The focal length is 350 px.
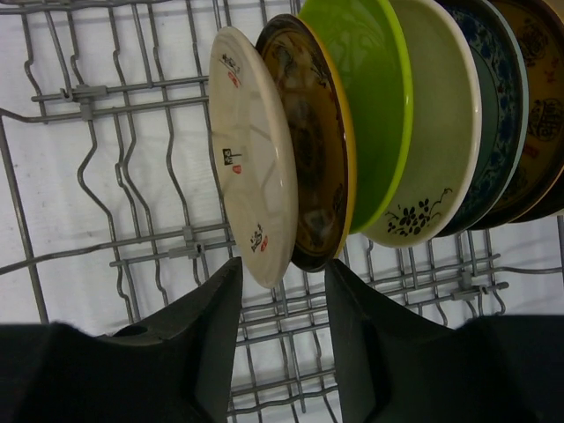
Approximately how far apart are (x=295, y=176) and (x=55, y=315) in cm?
24.0

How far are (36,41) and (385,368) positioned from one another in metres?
0.319

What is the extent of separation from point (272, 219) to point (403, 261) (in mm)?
179

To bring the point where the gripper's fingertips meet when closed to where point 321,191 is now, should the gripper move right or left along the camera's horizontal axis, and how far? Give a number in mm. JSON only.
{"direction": "right", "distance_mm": 23}

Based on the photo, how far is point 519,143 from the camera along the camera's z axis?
0.159 m

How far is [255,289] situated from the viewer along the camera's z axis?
0.286 m

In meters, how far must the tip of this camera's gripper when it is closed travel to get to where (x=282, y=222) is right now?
0.020

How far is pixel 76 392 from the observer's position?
0.037m

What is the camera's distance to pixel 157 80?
0.268 meters

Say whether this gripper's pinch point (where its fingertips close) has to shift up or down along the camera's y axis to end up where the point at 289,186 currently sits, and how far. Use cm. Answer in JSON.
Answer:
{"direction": "up", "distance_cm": 3.5}

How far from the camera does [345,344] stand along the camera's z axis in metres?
0.097

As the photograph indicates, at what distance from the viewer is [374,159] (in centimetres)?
17.4

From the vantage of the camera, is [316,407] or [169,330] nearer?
[169,330]

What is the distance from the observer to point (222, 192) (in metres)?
0.251

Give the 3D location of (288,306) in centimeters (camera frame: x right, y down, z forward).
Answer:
(0.2, 7.7, 29.1)

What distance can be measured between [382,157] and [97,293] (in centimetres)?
24.0

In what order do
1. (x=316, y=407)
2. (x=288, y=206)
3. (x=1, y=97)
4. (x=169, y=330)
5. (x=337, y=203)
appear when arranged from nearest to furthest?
(x=169, y=330) < (x=288, y=206) < (x=337, y=203) < (x=1, y=97) < (x=316, y=407)

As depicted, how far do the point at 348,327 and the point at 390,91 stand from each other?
113 millimetres

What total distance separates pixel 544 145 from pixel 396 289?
162 millimetres

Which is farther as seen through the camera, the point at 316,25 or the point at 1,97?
the point at 1,97

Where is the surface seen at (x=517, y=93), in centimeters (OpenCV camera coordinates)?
(10.8, -5.6, 16.0)

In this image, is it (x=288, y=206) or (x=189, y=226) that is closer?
(x=288, y=206)

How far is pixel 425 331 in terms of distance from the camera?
0.235ft

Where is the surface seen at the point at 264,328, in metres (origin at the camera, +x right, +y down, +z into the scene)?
(-0.018, 0.095, 0.288)

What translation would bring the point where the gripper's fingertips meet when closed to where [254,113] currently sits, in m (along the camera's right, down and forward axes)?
(-0.013, -0.069, 0.010)

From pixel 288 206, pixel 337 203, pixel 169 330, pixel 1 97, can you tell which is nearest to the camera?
pixel 169 330

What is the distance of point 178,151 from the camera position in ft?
0.897
